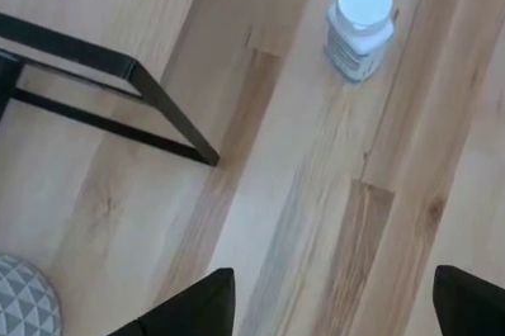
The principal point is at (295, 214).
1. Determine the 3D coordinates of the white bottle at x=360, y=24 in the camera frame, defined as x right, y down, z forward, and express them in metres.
(0.046, -0.134, 0.288)
